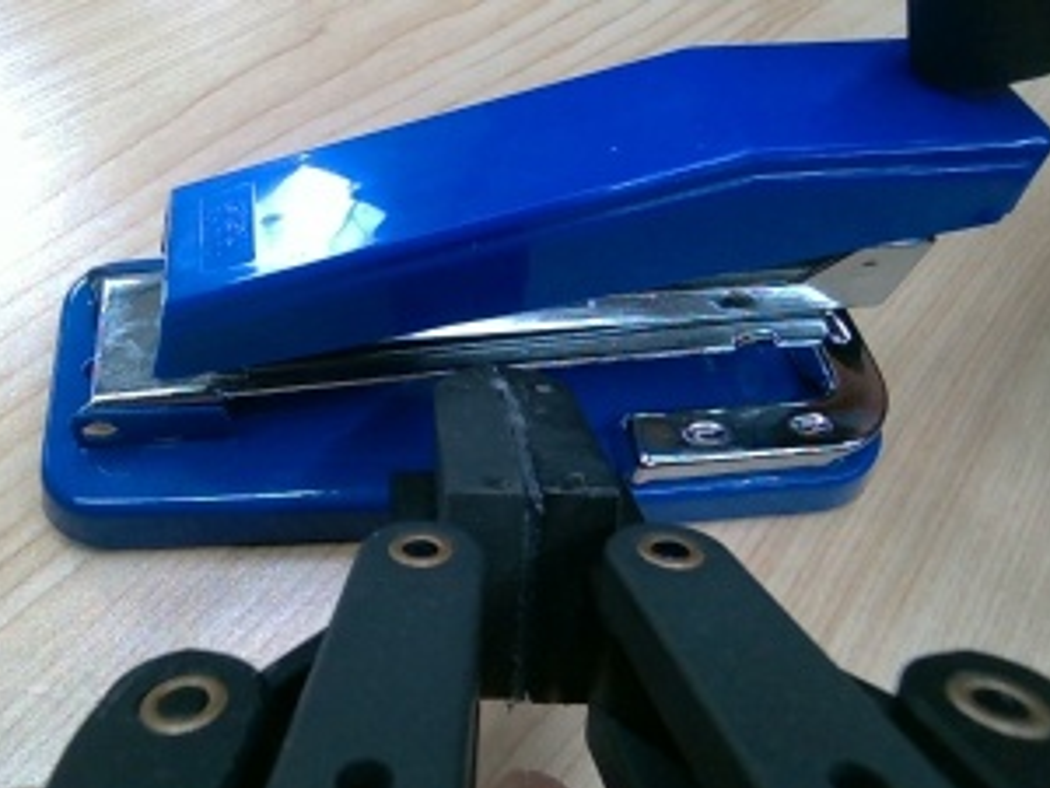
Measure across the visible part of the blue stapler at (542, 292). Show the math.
True size ≈ 13.1 cm
Endpoints: (63, 318), (909, 273)
Size in the image = √((909 - 63)² + (318 - 273)²) = 847 px
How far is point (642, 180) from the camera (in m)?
0.086
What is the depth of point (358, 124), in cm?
17.2
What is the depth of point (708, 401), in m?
0.122
